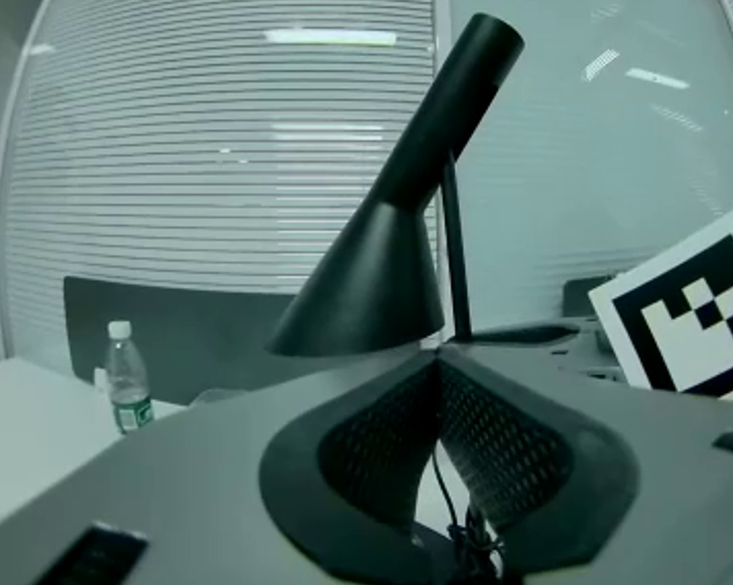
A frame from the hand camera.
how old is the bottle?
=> Can't tell the bottle's age from a photo.
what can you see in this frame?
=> A dark desk lamp, a plastic bottle with a white cap, a black-and-white marker board, pale tabletops, some cables and window blinds, plus dark gripper parts at the bottom.
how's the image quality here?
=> It's a bit soft with a greenish, washed-out tint, but the main shapes are still clear.
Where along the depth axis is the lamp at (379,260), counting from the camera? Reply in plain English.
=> About 0.203 metres from the camera.
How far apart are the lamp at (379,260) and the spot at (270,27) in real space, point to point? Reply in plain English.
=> 0.672 metres
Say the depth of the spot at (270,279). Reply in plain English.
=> 0.623 metres or so.
